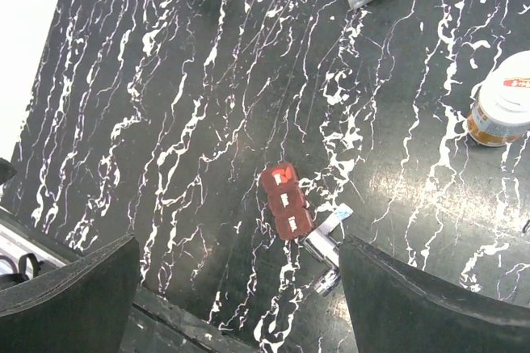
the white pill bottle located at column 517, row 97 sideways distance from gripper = right 20.0 centimeters
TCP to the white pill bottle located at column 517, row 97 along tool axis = 13.0 centimeters
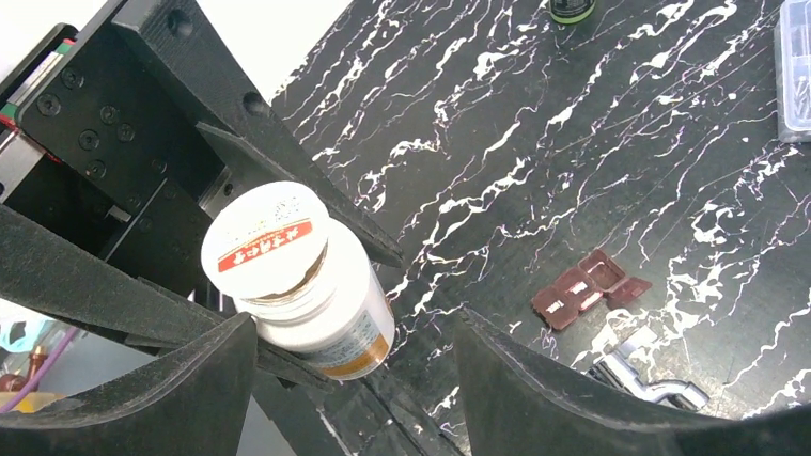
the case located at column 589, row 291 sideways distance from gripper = right 22.7 centimeters
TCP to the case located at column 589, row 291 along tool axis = 18.0 centimeters
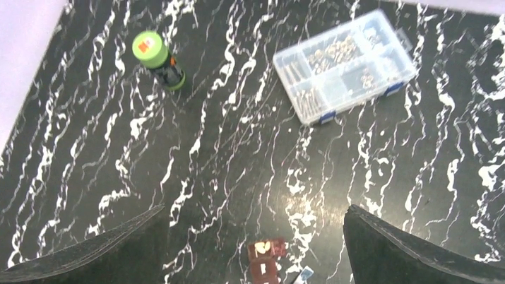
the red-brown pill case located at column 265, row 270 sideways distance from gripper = right 1.3 centimeters
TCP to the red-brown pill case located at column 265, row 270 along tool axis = 10.6 centimeters
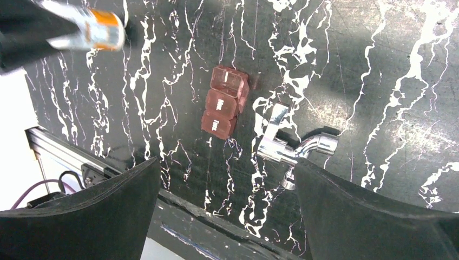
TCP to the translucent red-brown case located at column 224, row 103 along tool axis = 12.5 centimeters
